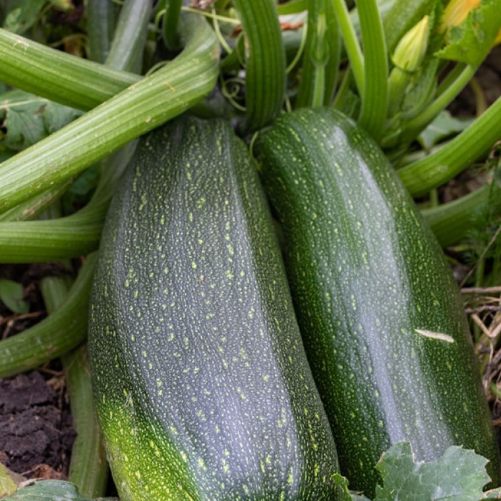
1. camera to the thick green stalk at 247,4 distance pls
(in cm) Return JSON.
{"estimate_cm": 107.6}
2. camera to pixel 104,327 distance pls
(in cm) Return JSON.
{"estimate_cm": 94.5}
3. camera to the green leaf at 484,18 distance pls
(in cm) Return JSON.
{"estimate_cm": 103.2}
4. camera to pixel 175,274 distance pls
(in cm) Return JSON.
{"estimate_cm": 94.9}
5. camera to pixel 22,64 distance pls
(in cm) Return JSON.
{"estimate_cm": 95.3}
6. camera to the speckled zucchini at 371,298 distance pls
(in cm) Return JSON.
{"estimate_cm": 96.8}
